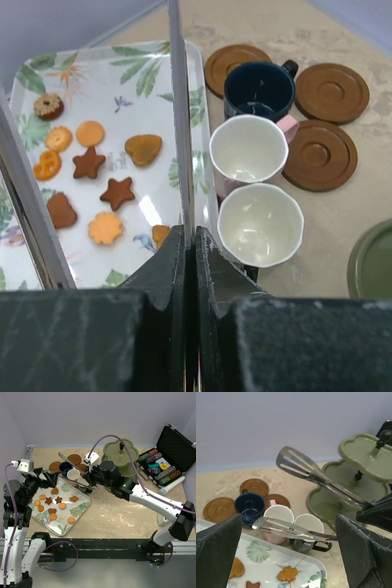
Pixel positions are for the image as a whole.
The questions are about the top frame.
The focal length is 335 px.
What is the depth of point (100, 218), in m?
0.432
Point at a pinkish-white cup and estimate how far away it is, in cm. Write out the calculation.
Pixel: (248, 150)
Opposite edges: (212, 162), (285, 139)
Span in the image = sqrt((285 - 212)^2 + (162 - 139)^2) = 77 px
Physical span: about 8.2 cm
Depth = focal length * physical span / span in the image = 335 * 8.2 / 77 = 35.7 cm
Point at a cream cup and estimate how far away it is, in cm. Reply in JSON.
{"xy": [260, 225], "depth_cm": 34.6}
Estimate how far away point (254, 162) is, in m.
0.382
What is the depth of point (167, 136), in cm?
48.6
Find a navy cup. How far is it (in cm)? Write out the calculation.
Pixel: (259, 91)
Opposite edges: (224, 87), (293, 94)
Span in the image = sqrt((293 - 224)^2 + (94 - 87)^2) = 69 px
Physical span: about 8.7 cm
Depth = focal length * physical span / span in the image = 335 * 8.7 / 69 = 42.2 cm
